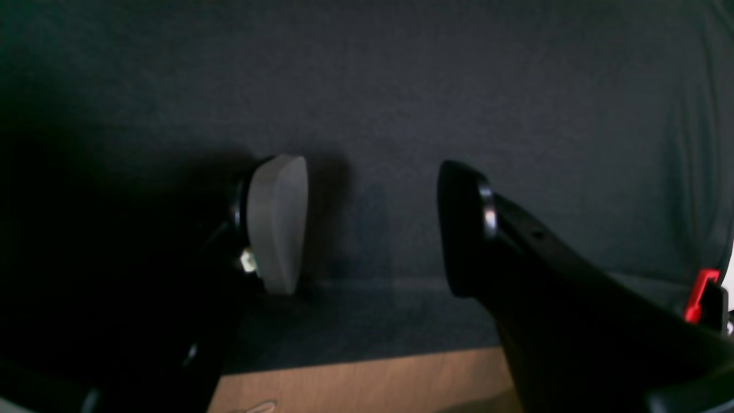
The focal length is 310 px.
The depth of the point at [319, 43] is 5 in.
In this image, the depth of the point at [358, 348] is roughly 7 in.
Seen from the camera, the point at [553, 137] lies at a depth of 8 in.
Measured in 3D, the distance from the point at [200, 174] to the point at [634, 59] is 10 in.
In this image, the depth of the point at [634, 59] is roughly 8 in.
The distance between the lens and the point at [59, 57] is 4 in.
